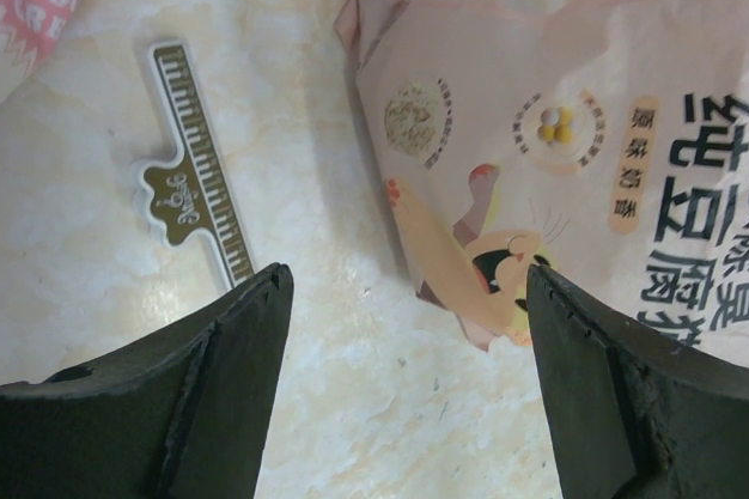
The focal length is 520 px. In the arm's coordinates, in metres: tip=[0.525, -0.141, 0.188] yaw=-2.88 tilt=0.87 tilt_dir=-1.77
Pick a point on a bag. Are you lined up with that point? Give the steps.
Bag: pixel (644, 140)
Going straight down, the gripper lands at: (271, 215)
Gap right in the picture ≈ 0.110 m
Gap up in the picture ≈ 0.042 m
Picture right, in the arm's axes = (cos(yaw), sin(yaw)) = (cos(-2.88), sin(-2.88)) = (-0.966, -0.259)
Picture up, in the arm's axes = (-sin(yaw), cos(yaw)) = (0.259, -0.966)
Move = gap right × picture right + gap up × picture up = 0.110 × (-0.966, -0.259) + 0.042 × (0.259, -0.966) = (-0.095, -0.069) m
Goal = tip + move = (0.525, -0.141) + (-0.095, -0.069) = (0.430, -0.210) m
Distance to move = √((-0.095)² + (-0.069)²) = 0.117 m
Lined up (within 0.02 m)? 0.117 ≥ 0.02, so no
